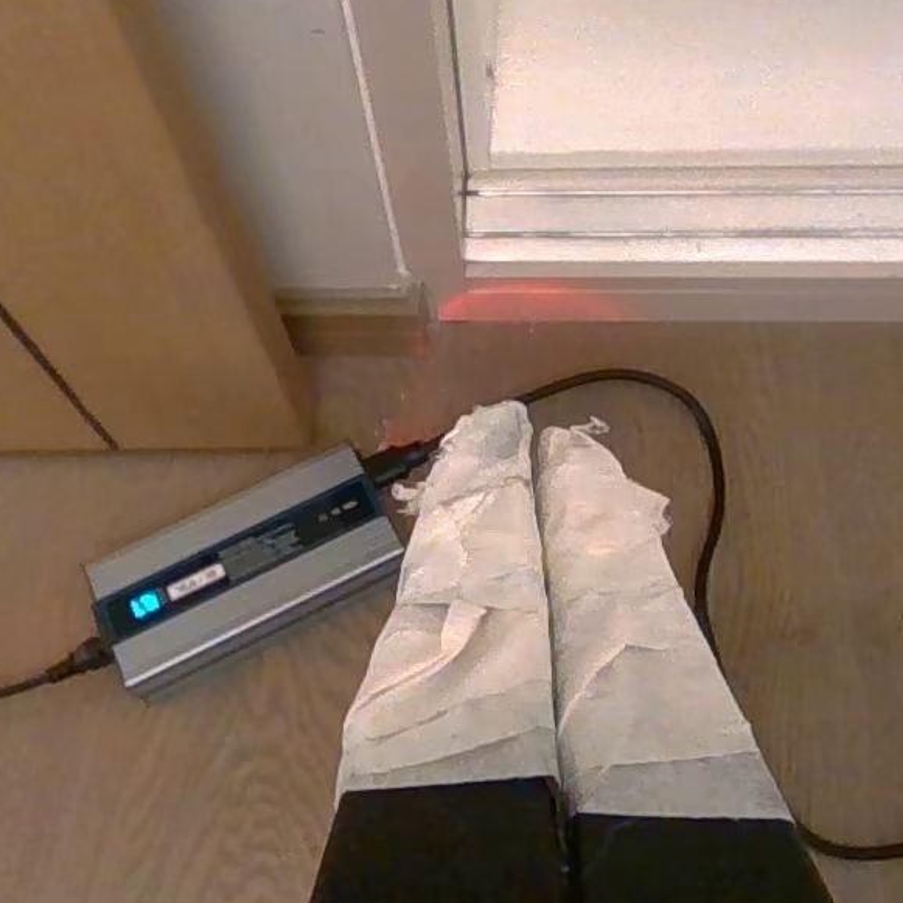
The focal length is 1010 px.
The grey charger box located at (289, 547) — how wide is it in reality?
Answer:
Somewhere near 0.110 m.
